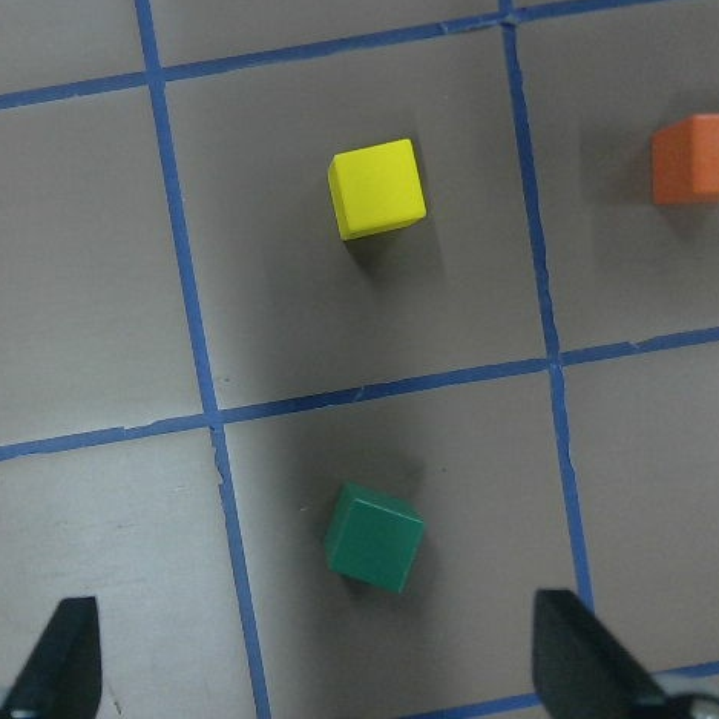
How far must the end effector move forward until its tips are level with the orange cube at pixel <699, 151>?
Estimated 29.8cm.
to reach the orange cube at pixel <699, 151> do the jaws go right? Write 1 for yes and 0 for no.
1
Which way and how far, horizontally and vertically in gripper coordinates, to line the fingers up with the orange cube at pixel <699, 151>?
Go 26.5cm right and 15.4cm up.
